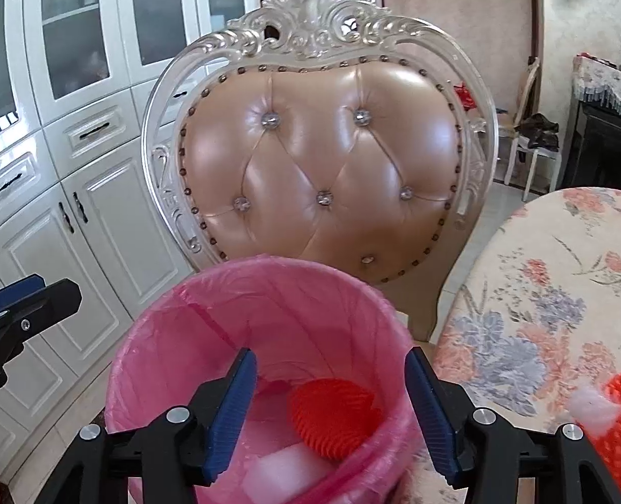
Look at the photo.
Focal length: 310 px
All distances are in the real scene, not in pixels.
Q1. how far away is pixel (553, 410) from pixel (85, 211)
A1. 51.5 inches

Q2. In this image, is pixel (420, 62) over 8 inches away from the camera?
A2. Yes

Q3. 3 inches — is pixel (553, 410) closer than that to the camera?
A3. No

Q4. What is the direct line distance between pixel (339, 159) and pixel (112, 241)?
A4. 41.6 inches

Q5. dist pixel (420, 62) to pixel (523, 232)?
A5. 11.3 inches

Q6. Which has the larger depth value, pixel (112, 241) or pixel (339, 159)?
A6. Pixel (112, 241)

